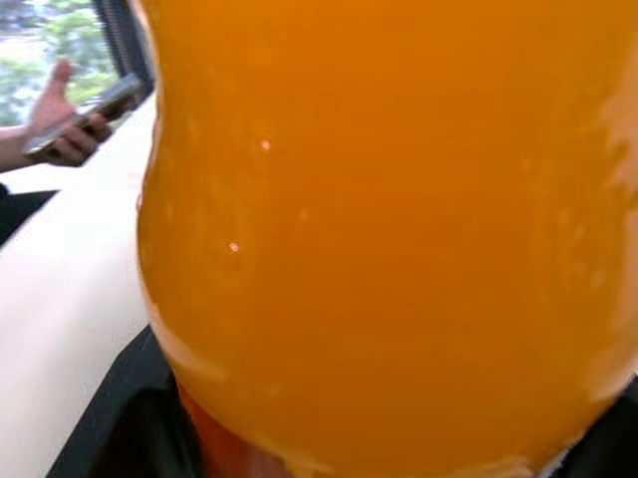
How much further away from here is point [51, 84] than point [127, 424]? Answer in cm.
approximately 44.5 cm
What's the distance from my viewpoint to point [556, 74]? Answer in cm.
approximately 4.9 cm
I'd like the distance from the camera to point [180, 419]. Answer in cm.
approximately 6.4 cm
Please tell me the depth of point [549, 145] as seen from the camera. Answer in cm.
approximately 5.1 cm
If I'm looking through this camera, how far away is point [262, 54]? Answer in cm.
approximately 5.0 cm
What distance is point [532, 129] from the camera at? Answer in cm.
approximately 5.0 cm
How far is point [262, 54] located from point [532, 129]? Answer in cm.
approximately 3.6 cm
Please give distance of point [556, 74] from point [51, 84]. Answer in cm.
approximately 61.8 cm
